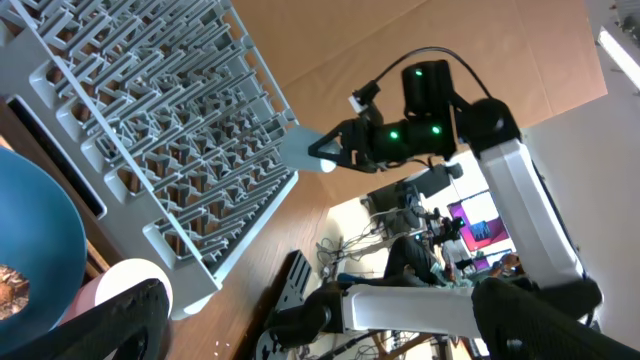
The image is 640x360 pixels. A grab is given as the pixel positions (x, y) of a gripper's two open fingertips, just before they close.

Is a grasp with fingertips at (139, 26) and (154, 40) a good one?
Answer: Yes

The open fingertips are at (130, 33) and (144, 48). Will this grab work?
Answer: No

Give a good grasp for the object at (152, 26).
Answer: [[138, 23], [154, 42]]

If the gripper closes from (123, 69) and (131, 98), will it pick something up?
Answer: No

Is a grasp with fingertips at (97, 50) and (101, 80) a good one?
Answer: No

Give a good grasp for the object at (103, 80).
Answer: [[101, 59], [123, 80]]

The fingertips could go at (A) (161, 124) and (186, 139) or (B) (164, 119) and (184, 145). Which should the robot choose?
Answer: B

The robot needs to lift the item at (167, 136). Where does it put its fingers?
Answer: [[174, 118], [187, 140]]

